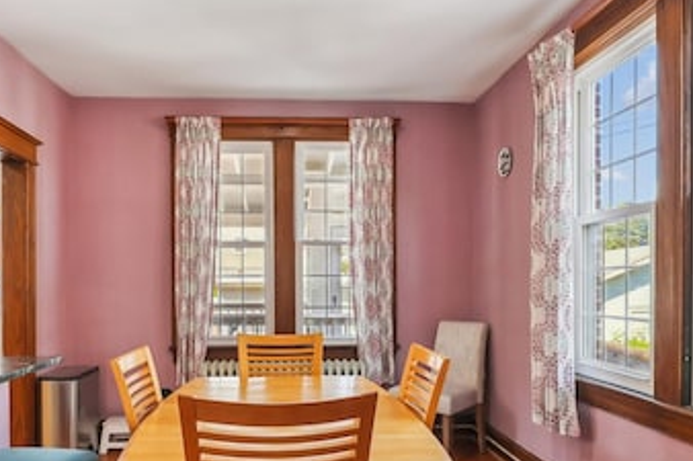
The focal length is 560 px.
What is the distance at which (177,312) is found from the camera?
4.24 m

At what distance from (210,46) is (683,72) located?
2.49 metres

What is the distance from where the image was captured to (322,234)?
464 centimetres

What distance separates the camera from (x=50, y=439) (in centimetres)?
345

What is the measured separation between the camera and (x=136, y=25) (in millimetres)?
3201

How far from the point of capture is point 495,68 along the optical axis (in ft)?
13.3

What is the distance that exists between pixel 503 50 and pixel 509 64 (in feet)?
0.93

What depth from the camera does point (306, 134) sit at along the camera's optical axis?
456 cm

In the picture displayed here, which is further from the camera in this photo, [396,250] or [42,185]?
[396,250]

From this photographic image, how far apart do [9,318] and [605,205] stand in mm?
3684

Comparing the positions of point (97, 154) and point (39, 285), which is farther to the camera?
point (97, 154)

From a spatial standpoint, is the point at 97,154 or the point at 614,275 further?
the point at 97,154

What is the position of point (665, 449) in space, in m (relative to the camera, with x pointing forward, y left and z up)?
(2.30, -1.30, -0.91)

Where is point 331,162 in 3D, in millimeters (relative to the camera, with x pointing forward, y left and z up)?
(4681, 141, 536)

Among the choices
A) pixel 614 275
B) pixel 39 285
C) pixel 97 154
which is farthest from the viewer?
pixel 97 154

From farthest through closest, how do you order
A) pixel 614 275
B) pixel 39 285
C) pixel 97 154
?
pixel 97 154 → pixel 39 285 → pixel 614 275

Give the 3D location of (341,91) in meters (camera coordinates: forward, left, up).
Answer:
(4.40, 0.05, 1.04)

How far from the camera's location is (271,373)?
119 inches

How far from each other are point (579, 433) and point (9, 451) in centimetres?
264

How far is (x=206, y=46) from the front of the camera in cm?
350

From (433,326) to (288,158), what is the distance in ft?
5.95

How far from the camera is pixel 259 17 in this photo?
3.14 m

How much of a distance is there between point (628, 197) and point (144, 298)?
11.1 feet
